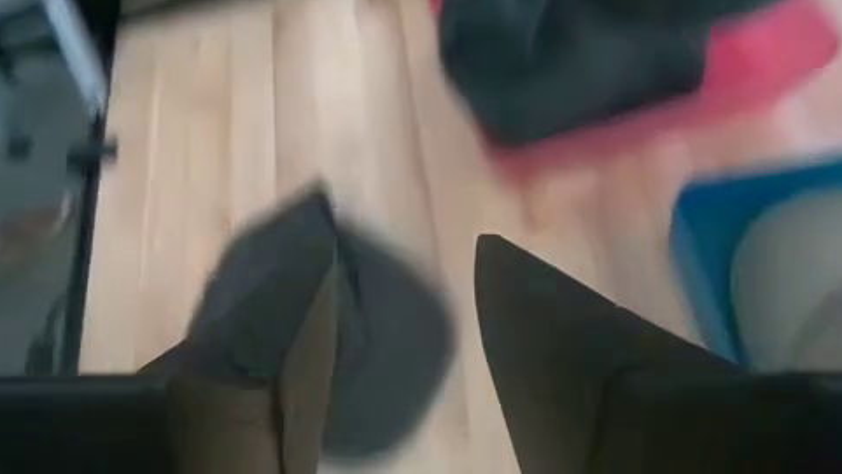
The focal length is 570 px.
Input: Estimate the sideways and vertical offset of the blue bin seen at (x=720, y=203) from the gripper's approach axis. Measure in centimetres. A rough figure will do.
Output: 24 right and 11 down
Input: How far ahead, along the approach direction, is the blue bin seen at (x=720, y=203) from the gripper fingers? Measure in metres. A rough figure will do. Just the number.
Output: 0.26
